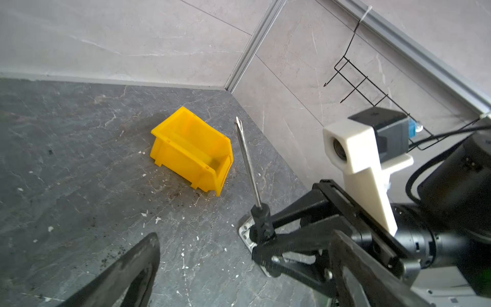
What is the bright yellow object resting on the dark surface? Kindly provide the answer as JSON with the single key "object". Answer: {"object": "plastic storage bin"}
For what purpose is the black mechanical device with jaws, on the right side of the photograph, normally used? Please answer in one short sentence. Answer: It is normally used to grasp and hold objects.
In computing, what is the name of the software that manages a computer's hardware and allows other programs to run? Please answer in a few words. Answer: The operating system.
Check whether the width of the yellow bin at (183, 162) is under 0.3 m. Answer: Yes.
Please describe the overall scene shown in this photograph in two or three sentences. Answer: A black robotic gripper holds a slender metal tool upright above a dark grey, marbled surface scattered with small specks of debris. A yellow plastic bin rests on the surface nearby, and light-coloured panels stand behind it. A black wire rack is visible at the upper right, and parts of another dark gripper intrude at the bottom edge.
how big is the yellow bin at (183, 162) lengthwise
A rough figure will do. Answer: Maybe 0.19 m.
